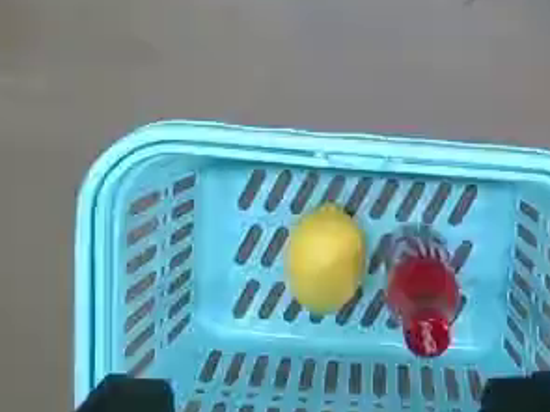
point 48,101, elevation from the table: 0.0 centimetres
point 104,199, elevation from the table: 17.9 centimetres
